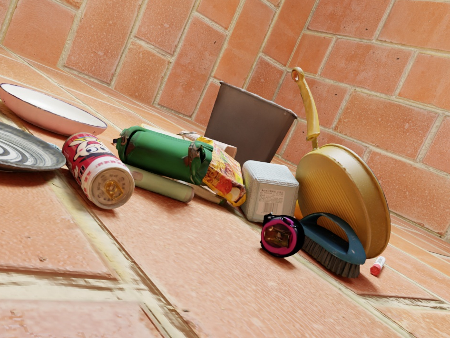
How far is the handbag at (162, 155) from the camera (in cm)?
64.4
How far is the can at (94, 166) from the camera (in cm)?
51.5
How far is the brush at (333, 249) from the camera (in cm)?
67.2
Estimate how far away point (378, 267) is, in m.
0.80
